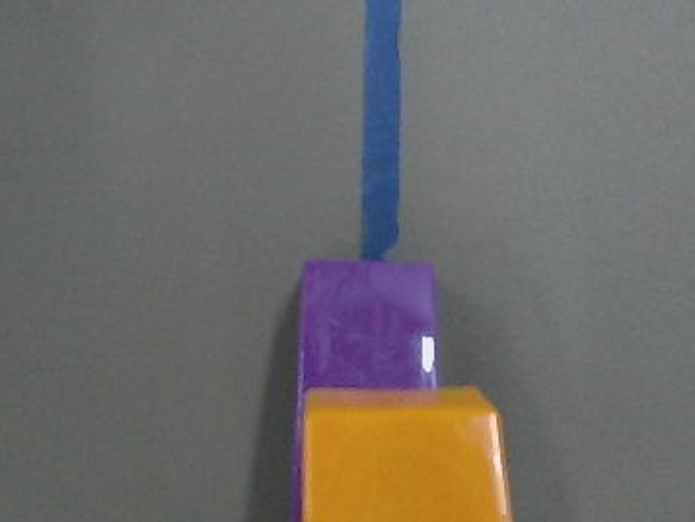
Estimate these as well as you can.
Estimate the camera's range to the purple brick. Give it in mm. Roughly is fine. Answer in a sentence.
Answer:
It's roughly 211 millimeters from the lens.
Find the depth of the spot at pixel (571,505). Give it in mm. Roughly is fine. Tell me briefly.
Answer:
Maybe 228 millimeters.
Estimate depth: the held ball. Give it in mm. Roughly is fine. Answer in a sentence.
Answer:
I can't spot any held ball.
